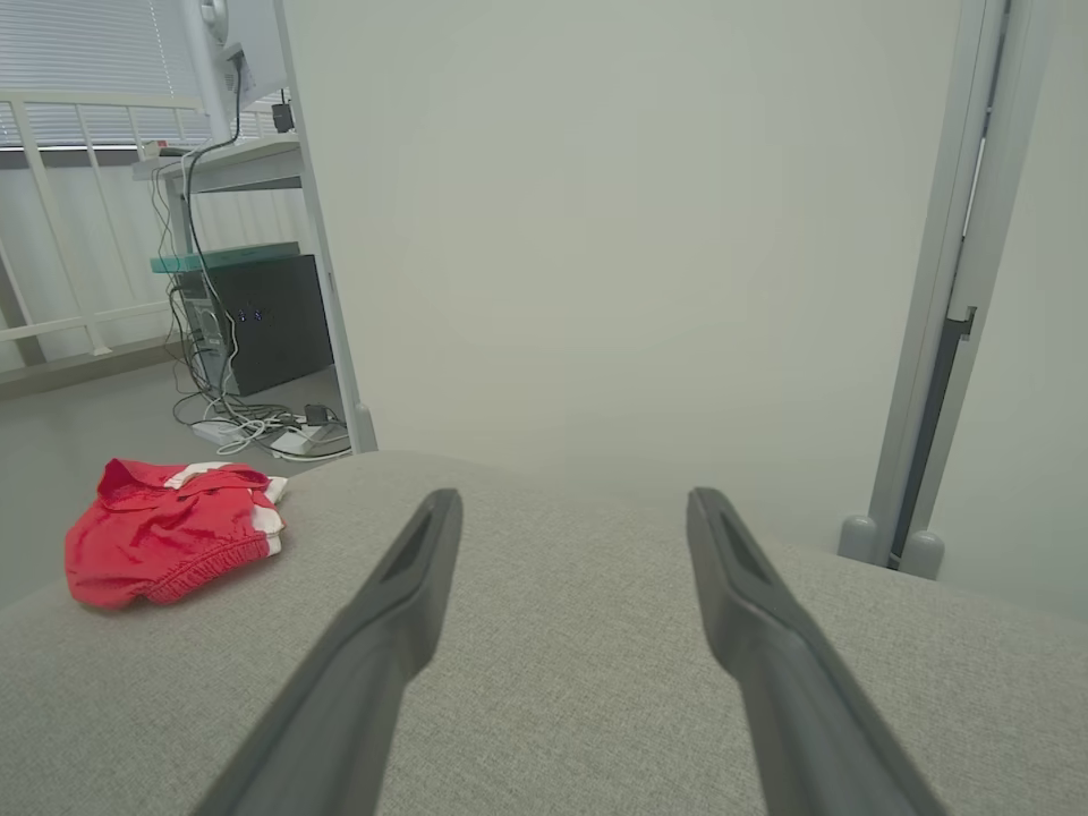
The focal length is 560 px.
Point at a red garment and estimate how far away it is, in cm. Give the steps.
Pixel: (168, 533)
Edge pixels: (67, 532), (282, 540)
Size in pixels = sqrt((282 - 67)^2 + (540 - 532)^2) = 215 px
Real size ≈ 17.4 cm
Depth = focal length * real size / size in pixels = 560 * 17.4 / 215 = 45.3 cm
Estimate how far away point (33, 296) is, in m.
2.27
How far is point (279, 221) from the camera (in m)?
2.54
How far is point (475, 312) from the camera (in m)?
0.93
